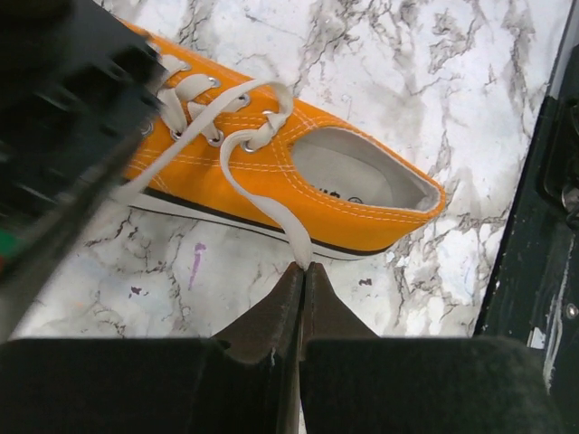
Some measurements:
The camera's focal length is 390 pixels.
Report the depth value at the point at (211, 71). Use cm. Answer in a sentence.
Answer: The depth of the point at (211, 71) is 20.0 centimeters.
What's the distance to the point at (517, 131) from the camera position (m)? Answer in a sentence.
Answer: The estimated depth of the point at (517, 131) from the camera is 0.331 meters.
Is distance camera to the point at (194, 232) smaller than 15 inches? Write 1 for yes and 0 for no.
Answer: 1
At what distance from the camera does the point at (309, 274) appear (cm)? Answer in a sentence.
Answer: The depth of the point at (309, 274) is 12.8 centimeters.
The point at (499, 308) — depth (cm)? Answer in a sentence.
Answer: Looking through the camera, the point at (499, 308) is about 28.3 centimeters away.
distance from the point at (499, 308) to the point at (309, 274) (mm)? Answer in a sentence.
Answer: In the real scene, the point at (499, 308) and the point at (309, 274) are separated by 224 millimeters, point to point.
